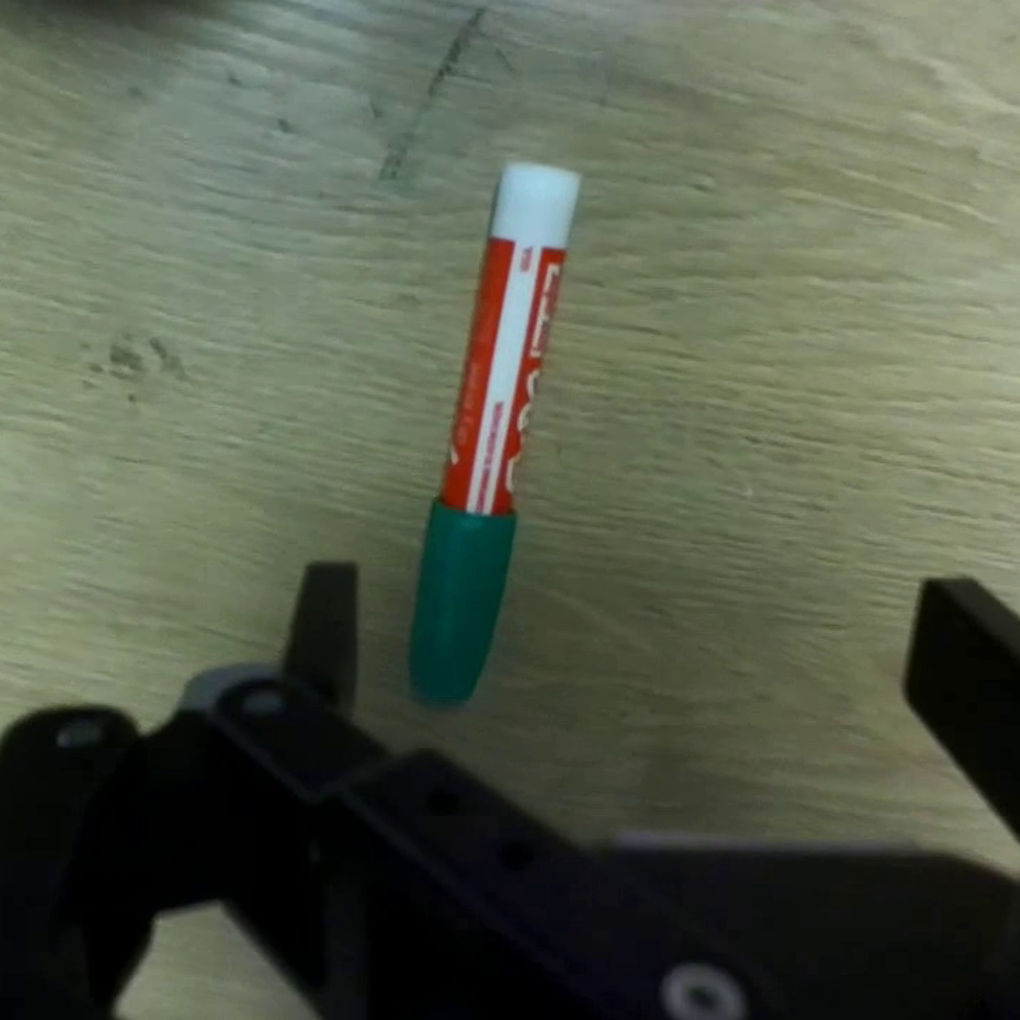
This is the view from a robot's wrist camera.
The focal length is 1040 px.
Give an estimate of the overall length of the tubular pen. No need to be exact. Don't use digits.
Thirteen centimetres.

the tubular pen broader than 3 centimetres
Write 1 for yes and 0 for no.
0

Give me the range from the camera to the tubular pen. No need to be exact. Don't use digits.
Twenty-five centimetres.

